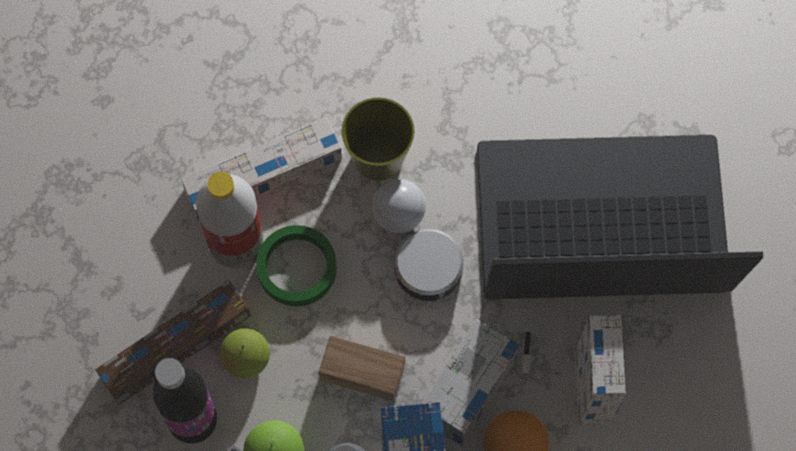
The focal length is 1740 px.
Query: Work out how far the ball at <399, 206> is from the camera's viewpoint.
Result: roughly 2.13 m
Query: Estimate depth: the box at <274, 160>.
Result: roughly 2.17 m
Query: Compute the depth of the surface at <488, 438> in camera coordinates.
Result: roughly 2.04 m
Query: what depth is the surface at <595, 171> at
Result: roughly 2.20 m
Query: What's the spatial distance between the ball at <399, 206> and the box at <274, 160>?
Result: roughly 0.17 m
